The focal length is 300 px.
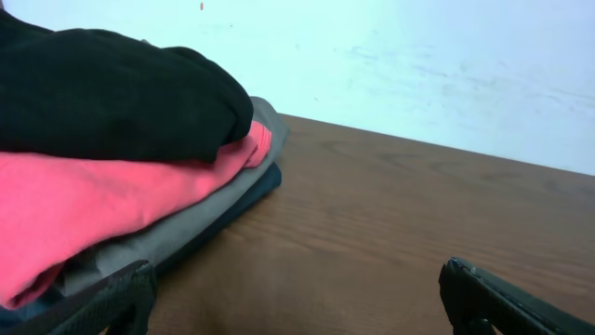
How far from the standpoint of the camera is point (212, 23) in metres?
0.51

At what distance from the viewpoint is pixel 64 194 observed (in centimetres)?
16.4

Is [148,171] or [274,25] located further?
[274,25]

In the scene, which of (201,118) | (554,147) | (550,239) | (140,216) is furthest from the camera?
(554,147)

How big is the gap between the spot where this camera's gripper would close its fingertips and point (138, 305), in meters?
0.05

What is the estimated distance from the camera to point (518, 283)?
339 millimetres

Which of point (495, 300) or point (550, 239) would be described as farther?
point (550, 239)

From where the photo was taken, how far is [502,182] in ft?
1.77

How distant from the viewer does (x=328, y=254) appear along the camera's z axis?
1.052 feet

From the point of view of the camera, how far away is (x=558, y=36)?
505 millimetres

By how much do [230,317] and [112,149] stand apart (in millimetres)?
157

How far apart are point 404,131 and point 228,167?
44.4cm

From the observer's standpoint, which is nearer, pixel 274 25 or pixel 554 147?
pixel 274 25

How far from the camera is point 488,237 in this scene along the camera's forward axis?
398mm

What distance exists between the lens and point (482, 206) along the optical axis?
461 mm

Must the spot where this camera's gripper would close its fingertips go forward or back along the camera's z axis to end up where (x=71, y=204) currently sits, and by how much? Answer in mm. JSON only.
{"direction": "forward", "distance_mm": 67}

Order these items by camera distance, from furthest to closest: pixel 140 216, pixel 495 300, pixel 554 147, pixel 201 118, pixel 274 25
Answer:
pixel 554 147
pixel 274 25
pixel 201 118
pixel 140 216
pixel 495 300

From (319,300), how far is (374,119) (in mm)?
404

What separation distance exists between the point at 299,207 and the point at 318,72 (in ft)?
0.93

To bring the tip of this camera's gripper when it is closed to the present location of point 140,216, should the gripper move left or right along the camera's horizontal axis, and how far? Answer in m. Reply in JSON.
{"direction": "left", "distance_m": 0.098}

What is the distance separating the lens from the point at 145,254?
0.19 meters

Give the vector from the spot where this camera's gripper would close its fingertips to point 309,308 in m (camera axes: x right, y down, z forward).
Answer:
(0.009, 0.090, 0.170)

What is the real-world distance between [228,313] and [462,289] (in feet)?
0.69

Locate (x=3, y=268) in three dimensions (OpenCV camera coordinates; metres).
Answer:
(-0.141, 0.048, 0.142)

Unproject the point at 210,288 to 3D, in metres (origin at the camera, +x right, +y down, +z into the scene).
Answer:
(-0.078, 0.105, 0.262)

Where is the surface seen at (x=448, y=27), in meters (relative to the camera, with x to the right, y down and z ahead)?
(0.249, -0.236, 0.502)

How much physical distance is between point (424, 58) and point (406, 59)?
0.03m
